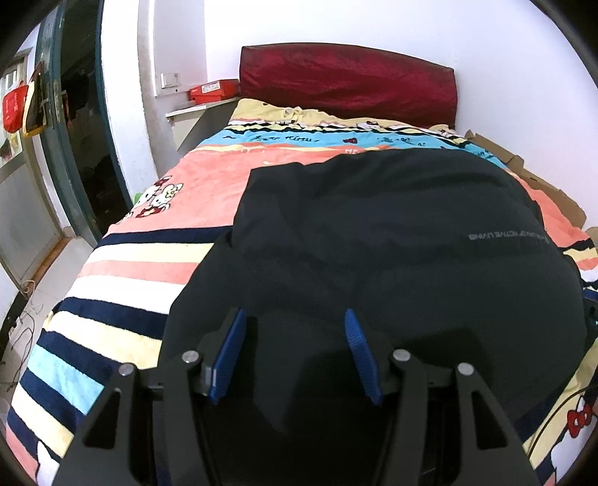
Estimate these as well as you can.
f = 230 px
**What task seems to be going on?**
handling or folding a black garment

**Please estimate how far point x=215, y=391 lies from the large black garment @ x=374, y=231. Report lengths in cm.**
About 15.4 cm.

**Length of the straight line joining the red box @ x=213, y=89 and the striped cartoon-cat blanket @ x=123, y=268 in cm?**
About 122.8 cm.

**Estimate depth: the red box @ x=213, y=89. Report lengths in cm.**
About 101.9 cm.

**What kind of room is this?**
a bedroom

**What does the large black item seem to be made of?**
fabric

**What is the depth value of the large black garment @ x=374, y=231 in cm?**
About 17.3 cm.

